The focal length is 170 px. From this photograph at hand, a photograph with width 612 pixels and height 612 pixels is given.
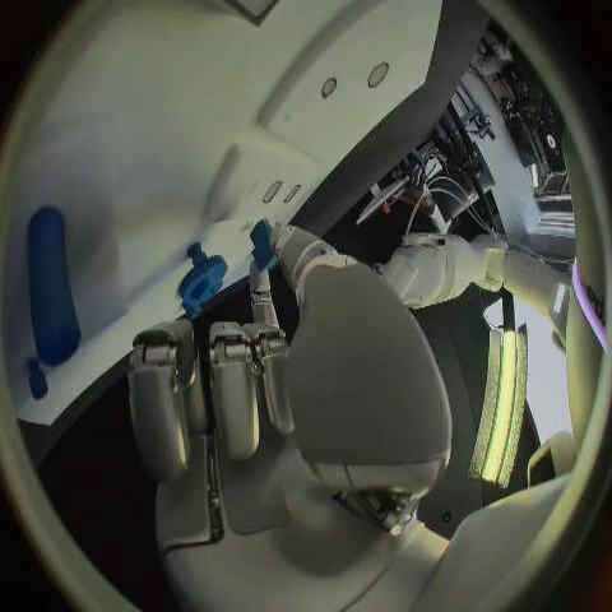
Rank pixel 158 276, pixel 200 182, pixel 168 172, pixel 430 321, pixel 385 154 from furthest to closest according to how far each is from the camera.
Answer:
pixel 430 321 → pixel 385 154 → pixel 158 276 → pixel 200 182 → pixel 168 172

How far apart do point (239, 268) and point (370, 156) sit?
287mm

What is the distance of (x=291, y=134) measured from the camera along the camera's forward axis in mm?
98

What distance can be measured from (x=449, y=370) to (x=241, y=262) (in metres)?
2.175

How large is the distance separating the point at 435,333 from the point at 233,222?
2.549m

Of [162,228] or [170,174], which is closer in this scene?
[170,174]

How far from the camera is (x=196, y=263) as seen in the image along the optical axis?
0.133 m

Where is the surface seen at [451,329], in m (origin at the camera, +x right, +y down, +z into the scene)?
(1.902, 0.241, 1.673)

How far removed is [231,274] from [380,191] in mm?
1493

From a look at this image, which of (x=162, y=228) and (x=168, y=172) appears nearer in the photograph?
(x=168, y=172)

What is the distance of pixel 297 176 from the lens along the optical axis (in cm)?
15.7

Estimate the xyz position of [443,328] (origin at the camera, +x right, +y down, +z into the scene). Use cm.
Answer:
(186.5, 23.7, 180.6)

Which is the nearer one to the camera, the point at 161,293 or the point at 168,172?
the point at 168,172

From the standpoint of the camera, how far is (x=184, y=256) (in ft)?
0.431

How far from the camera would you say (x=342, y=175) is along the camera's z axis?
9.99 inches

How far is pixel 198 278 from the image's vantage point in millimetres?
160

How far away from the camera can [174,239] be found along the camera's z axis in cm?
10.4

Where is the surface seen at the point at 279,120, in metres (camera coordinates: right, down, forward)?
(-0.013, -0.090, 0.081)

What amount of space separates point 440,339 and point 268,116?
97.61 inches

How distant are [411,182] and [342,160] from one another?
1.371m

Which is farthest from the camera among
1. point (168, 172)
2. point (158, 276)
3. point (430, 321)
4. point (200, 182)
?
point (430, 321)

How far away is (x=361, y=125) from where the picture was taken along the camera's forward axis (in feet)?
0.459

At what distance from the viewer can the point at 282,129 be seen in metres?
0.089
